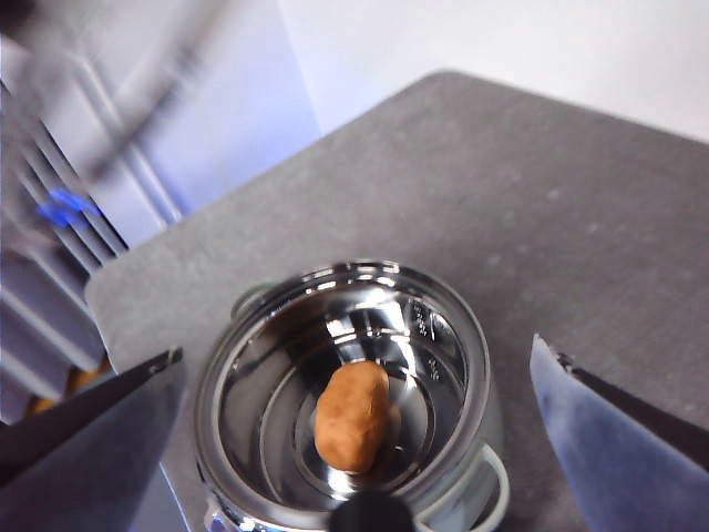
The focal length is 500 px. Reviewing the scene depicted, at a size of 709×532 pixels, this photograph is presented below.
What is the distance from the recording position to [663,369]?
47.1 cm

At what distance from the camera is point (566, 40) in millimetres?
763

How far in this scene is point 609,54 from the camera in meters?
0.721

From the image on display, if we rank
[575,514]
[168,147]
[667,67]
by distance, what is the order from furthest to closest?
[168,147], [667,67], [575,514]

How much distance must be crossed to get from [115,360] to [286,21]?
114.0 centimetres

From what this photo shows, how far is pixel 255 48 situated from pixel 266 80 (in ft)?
0.311

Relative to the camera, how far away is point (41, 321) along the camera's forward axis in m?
1.514

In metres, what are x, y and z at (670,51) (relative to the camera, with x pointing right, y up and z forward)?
(0.400, 0.277, 0.650)

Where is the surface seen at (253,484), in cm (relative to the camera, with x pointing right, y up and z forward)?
(-8.0, -16.0, 36.3)

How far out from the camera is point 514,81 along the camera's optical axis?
891mm

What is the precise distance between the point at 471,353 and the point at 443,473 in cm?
9.7

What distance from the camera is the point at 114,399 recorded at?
96 millimetres

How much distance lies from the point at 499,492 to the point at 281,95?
142.3 cm

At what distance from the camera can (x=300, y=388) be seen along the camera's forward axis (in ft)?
1.648

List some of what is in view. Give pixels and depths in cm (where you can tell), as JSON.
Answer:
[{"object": "blurred pale structure", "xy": [132, 144]}, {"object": "orange-brown potato", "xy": [352, 415], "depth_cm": 39.9}]

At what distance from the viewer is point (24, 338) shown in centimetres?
156.6

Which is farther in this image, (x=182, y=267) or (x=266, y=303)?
(x=182, y=267)

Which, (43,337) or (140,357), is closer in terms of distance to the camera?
(140,357)
